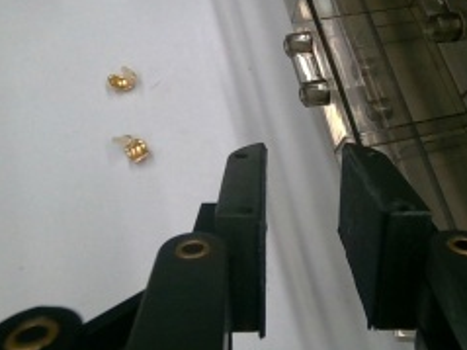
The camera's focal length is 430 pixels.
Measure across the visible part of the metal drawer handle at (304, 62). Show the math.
Physical size ~ 3.3 cm
Edge pixels: (296, 34), (318, 105)
Size in the image = sqrt((318 - 296)**2 + (105 - 34)**2) = 74 px
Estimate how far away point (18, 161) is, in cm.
21.0
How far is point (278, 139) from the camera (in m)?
0.229
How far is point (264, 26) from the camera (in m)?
0.256
